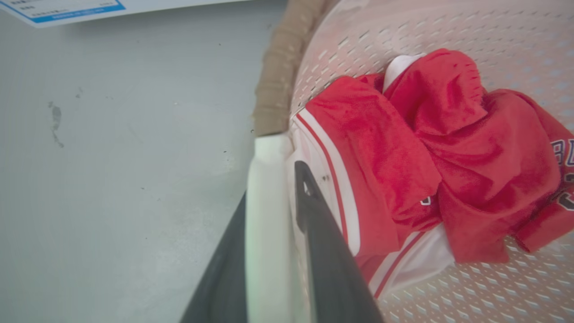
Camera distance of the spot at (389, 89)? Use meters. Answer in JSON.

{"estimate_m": 0.202}

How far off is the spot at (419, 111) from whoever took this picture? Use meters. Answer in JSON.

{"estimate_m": 0.193}

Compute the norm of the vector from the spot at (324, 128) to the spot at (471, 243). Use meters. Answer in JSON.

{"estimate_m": 0.186}

